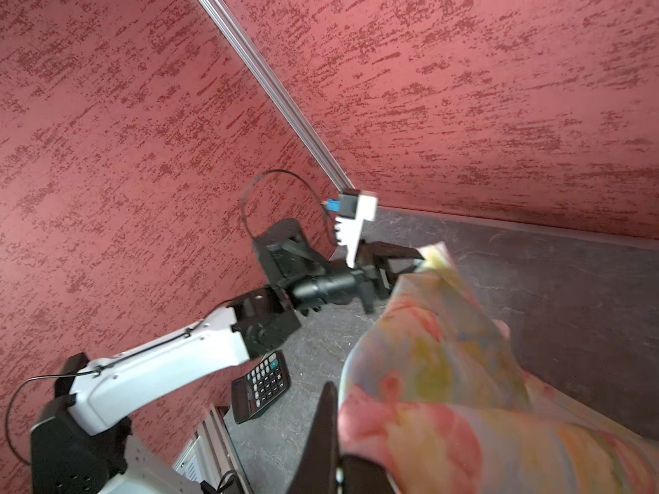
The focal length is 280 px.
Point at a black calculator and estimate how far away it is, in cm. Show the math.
Position in the image: (260, 385)
Edge pixels: (232, 408), (287, 368)
Apparent size = √((287 - 232)² + (408 - 368)²) = 68 px
Physical size ≈ 16.1 cm
Distance = focal length × physical size / apparent size = 280 × 16.1 / 68 = 66.3 cm
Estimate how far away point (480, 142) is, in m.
0.497
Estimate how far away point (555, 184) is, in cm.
47.3
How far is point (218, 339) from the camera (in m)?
0.346
